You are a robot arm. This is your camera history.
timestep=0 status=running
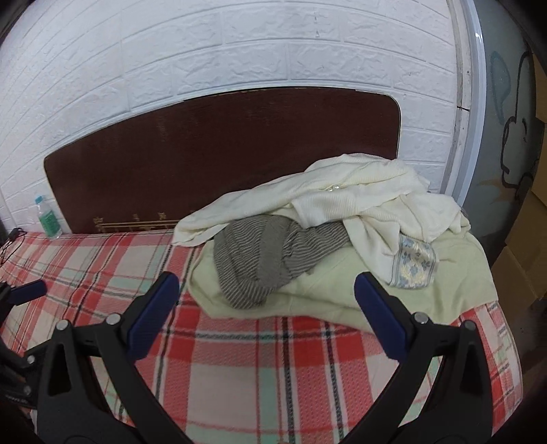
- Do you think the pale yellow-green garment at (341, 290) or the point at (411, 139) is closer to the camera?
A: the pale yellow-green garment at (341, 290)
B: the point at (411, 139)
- A
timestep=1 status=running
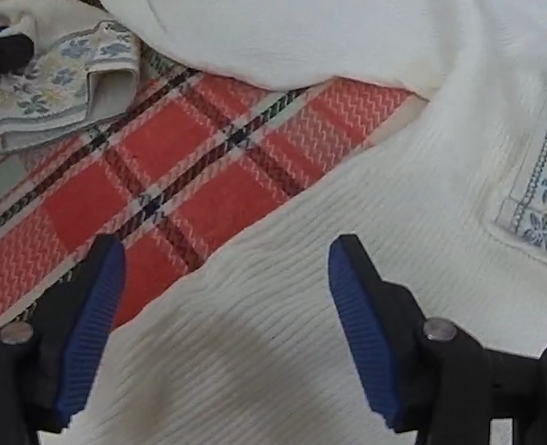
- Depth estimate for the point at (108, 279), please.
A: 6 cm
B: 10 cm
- B
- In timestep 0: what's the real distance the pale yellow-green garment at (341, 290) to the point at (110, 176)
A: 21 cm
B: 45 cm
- B
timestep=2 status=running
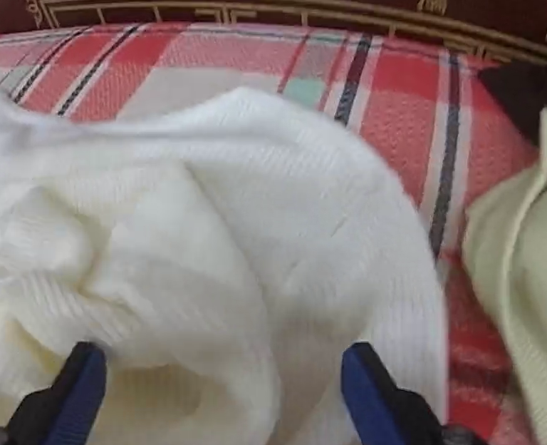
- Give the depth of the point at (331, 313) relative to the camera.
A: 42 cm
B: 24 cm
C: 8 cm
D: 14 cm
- D
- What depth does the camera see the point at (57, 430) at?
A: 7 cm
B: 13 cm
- A
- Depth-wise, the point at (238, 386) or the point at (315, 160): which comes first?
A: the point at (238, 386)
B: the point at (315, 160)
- A
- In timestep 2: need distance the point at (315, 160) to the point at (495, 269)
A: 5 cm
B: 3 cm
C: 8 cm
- C
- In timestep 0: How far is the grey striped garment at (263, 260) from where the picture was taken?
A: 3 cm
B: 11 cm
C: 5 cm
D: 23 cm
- D
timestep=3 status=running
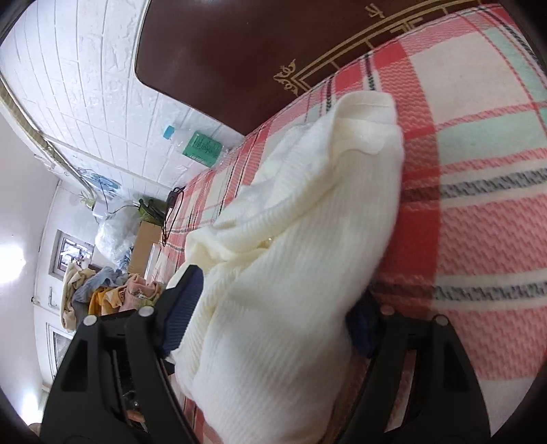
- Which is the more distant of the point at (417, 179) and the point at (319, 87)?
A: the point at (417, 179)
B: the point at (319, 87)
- B
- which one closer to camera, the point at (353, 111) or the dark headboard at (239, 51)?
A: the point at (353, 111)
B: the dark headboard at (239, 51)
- A
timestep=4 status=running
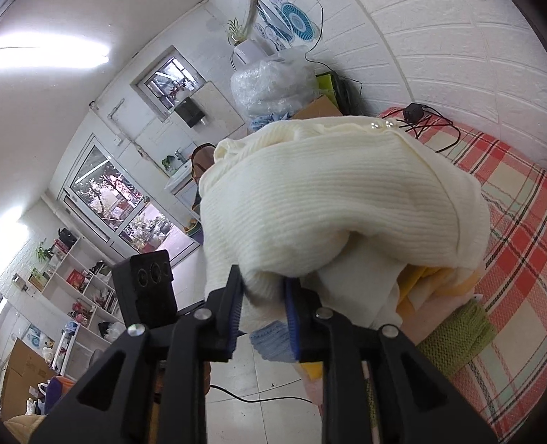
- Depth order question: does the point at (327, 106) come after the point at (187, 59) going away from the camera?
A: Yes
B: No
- B
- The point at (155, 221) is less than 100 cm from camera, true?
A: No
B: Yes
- A
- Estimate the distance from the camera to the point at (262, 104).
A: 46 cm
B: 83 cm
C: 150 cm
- B
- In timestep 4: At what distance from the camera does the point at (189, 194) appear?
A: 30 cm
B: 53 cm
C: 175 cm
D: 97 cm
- C
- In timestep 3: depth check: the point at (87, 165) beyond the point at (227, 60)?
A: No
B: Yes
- B
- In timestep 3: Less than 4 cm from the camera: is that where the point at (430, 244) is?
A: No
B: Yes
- A
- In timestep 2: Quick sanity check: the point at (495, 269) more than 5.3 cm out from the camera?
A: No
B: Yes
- B
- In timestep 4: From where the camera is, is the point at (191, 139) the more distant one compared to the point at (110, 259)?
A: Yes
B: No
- B
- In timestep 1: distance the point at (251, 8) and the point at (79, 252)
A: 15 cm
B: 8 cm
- A
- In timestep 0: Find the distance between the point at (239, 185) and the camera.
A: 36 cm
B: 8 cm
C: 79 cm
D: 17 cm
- A
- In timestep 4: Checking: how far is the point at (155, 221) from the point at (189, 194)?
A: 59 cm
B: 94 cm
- B
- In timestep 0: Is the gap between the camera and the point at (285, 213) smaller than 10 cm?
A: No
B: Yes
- A
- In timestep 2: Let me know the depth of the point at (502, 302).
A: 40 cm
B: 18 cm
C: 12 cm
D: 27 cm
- C
